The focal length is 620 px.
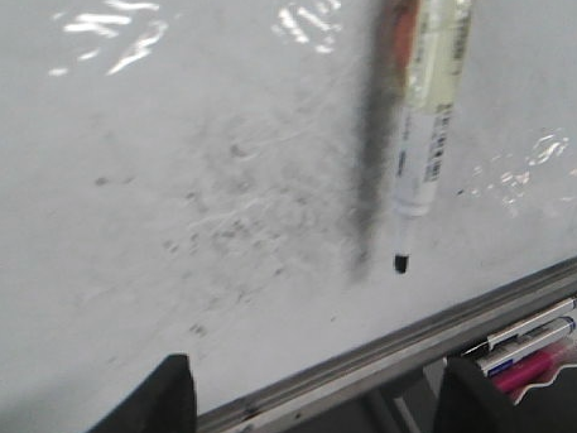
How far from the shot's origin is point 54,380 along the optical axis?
173mm

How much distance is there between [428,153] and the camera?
199 mm

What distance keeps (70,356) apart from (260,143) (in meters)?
0.080

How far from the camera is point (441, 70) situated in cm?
18.7

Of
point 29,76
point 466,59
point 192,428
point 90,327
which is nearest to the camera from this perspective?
point 192,428

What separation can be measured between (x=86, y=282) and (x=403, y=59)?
120 mm

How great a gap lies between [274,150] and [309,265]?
0.044 m

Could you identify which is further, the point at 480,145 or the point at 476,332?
the point at 476,332

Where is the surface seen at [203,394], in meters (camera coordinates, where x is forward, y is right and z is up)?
(0.202, -0.027, -0.057)

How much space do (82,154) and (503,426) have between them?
118 millimetres

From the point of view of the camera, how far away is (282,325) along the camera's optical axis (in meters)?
0.213

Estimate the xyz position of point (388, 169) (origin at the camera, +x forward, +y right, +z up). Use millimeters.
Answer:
(218, 35, 16)

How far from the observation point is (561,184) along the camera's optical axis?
0.922ft

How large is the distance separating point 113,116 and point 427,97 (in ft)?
0.306

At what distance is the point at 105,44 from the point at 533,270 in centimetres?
22.0

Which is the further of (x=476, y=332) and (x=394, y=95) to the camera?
(x=476, y=332)

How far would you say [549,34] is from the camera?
0.243 metres

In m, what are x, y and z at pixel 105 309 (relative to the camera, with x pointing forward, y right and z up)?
(0.175, -0.050, -0.026)

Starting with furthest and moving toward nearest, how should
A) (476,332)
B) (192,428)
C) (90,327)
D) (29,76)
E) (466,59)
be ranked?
(476,332), (466,59), (90,327), (29,76), (192,428)

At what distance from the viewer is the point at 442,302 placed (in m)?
0.258

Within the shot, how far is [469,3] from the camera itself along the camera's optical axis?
0.182 metres

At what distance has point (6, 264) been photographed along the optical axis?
15.7 centimetres

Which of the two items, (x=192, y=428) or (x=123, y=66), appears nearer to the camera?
(x=192, y=428)
